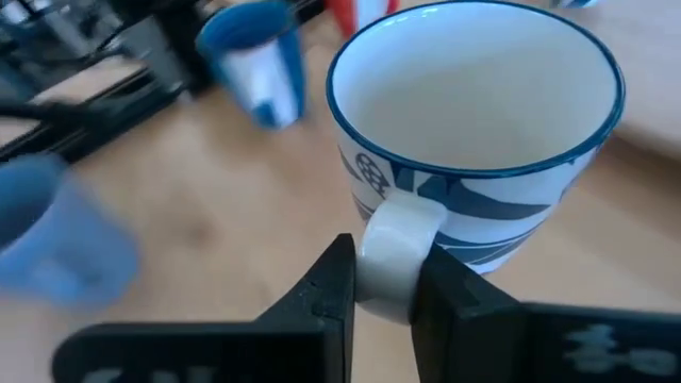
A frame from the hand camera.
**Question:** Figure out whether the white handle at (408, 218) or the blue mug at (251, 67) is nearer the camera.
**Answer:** The white handle is closer to the camera.

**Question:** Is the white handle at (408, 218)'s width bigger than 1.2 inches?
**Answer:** No.

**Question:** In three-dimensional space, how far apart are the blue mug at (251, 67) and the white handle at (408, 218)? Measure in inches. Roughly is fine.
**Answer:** It's about 9 inches.

